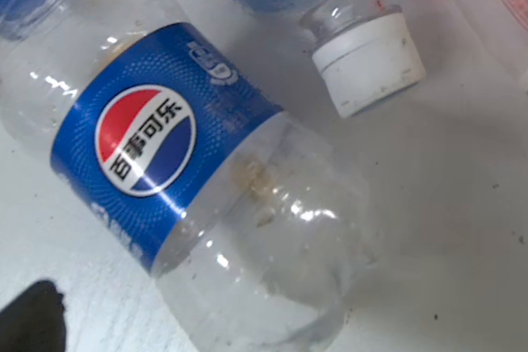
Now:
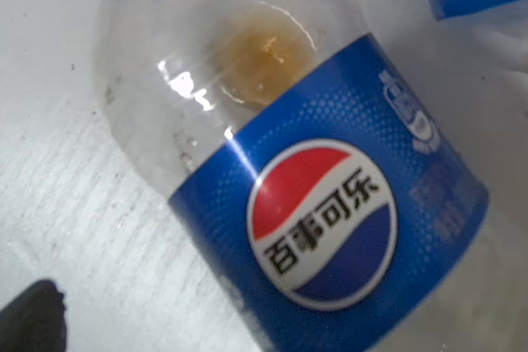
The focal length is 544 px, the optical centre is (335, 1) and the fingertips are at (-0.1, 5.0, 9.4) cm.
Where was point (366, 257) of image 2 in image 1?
[176, 152]
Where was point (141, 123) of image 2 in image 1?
[19, 108]
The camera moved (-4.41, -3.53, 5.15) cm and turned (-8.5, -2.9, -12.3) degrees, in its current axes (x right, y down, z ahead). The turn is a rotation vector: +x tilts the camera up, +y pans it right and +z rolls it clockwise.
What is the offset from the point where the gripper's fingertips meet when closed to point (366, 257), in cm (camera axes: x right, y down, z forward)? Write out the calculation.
Match in image 1: (176, 152)
Lens distortion: small
Corrected for the turn = (176, 152) rotated by (8.5, 2.9, 12.3) degrees = (190, 34)
Parallax in y = 34 - 257 = -223 px
Pixels from centre = 34 - 1 = 33 px
Depth = (focal length * move down - pixels from centre * move ahead) / parallax = (544 * (-3.53) - 33 * 5.15) / (-223) = (-1920.32 - 169.95) / (-223) = -2090.27 / (-223) = 9.4 cm
Right of the camera ≈ 0.5 cm
Down from the camera ≈ 4.1 cm
Offset = (right, down, depth) - fingertips = (0.5, 4.1, 9.4) - (-0.1, 5.0, 9.4) = (0.6, -0.9, 0.0) cm
Between the fingers? yes
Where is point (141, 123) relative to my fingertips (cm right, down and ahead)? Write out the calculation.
Match in image 1: (19, 108)
Lens distortion: small
Corrected for the turn = (19, 108) rotated by (8.5, 2.9, 12.3) degrees = (51, -39)
Parallax in y = -39 - 123 = -162 px
Pixels from centre = -39 - 1 = -40 px
Depth = (focal length * move down - pixels from centre * move ahead) / parallax = (544 * (-3.53) - (-40) * 5.15) / (-162) = (-1920.32 - (-206)) / (-162) = -1714.32 / (-162) = 10.6 cm
Right of the camera ≈ -3.8 cm
Down from the camera ≈ 2.2 cm
Offset = (right, down, depth) - fingertips = (-3.8, 2.2, 10.6) - (-0.1, 5.0, 9.4) = (-3.7, -2.8, 1.2) cm
Between the fingers? no
